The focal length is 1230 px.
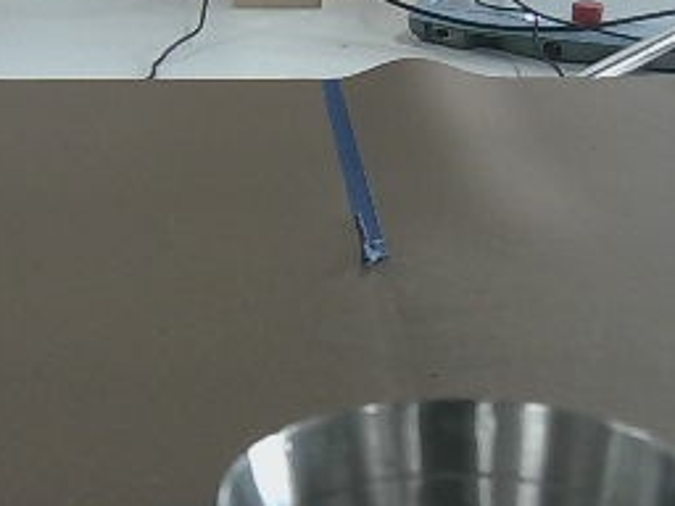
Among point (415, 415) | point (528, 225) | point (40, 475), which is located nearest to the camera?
point (415, 415)

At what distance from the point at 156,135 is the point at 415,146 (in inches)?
4.96

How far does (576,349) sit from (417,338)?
0.175ft

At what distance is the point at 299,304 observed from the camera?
43.8 cm

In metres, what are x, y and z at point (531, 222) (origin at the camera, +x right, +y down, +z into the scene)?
(0.081, -0.013, 0.509)

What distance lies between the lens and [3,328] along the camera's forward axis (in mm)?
419

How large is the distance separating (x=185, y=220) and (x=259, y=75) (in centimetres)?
57.4

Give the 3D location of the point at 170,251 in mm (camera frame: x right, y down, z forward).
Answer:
(-65, 0, 476)

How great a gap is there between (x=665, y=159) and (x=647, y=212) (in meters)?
0.07

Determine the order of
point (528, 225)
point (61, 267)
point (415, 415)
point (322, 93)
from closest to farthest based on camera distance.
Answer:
1. point (415, 415)
2. point (61, 267)
3. point (528, 225)
4. point (322, 93)

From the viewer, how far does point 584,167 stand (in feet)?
1.86

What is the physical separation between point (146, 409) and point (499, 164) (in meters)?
0.25

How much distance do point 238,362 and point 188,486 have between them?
6.9 cm

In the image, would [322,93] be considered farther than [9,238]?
Yes

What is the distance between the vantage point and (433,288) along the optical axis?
45.1 cm

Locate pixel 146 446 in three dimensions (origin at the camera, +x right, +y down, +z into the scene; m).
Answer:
(-0.055, 0.056, 0.355)

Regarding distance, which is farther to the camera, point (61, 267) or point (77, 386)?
point (61, 267)

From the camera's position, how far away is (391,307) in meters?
0.44

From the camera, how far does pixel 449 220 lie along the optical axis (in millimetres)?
510

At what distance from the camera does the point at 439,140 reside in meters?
0.60

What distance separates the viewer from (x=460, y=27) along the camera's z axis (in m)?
1.14

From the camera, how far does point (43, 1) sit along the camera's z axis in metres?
1.29
